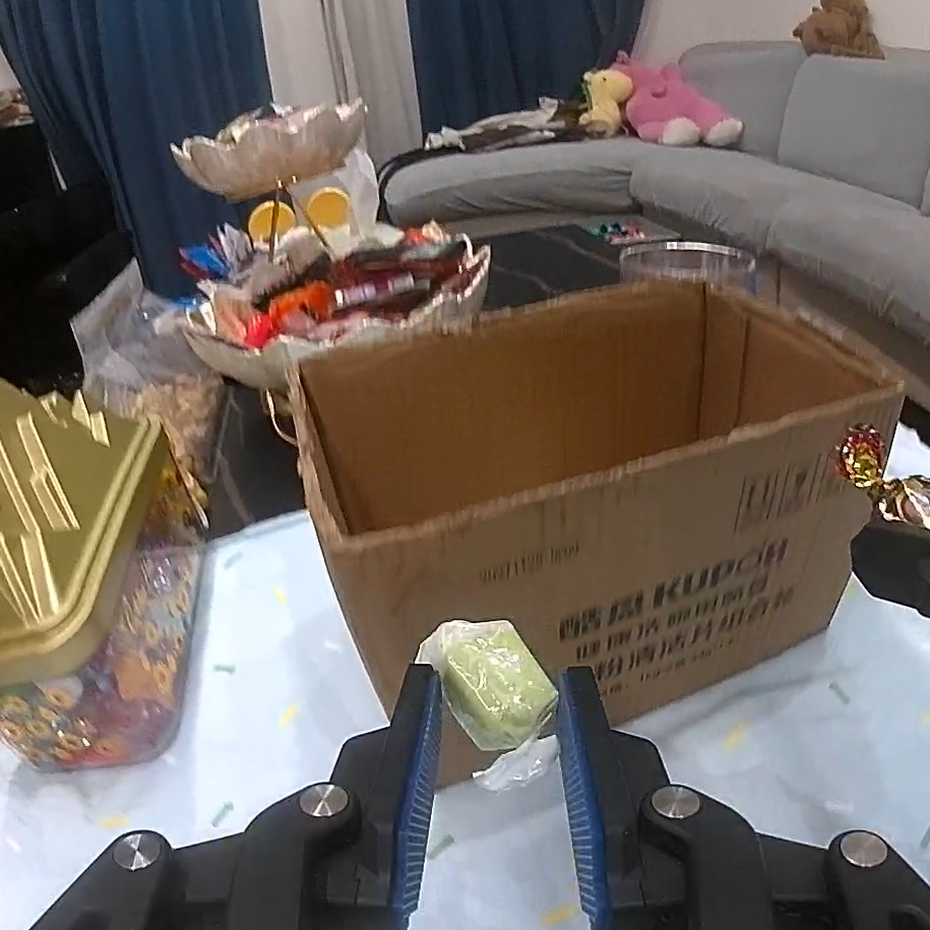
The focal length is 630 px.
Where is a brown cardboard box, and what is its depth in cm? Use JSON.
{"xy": [683, 475], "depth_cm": 19.2}
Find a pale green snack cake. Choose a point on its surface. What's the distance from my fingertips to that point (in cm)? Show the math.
Where the fingertips would meet: at (496, 689), depth: about 13.1 cm
Pale green snack cake: at (496, 690), depth: about 11.7 cm
Forward = object depth - fingertip depth = 11.7 - 13.1 = -1.4 cm
Right of the fingertips: about 0.0 cm
Down from the fingertips: about -0.3 cm
Total distance = sqrt(forward^2 + right^2 + down^2) = sqrt((-1.4)^2 + 0.0^2 + (-0.3)^2) = 1.4 cm
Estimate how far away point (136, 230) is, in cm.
200.5
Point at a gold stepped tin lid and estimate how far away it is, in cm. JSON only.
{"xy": [56, 480], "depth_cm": 26.0}
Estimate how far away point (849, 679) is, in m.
0.278
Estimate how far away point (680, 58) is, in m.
2.174
